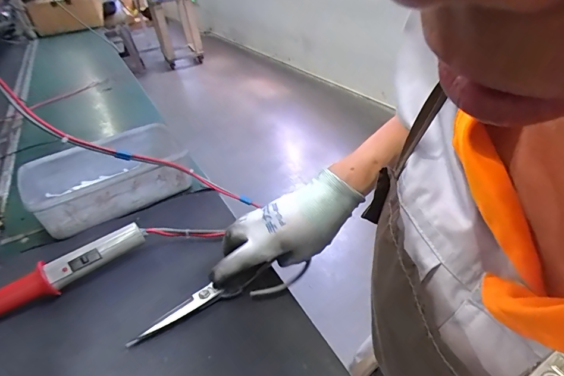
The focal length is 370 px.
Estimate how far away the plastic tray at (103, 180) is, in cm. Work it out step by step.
Edge pixels: (26, 209), (185, 149)
True size: about 26.5 cm
Size in pixels = sqrt((185 - 26)^2 + (209 - 149)^2) = 170 px
Distance from the camera = focal length * true size / size in pixels = 370 * 26.5 / 170 = 57.7 cm
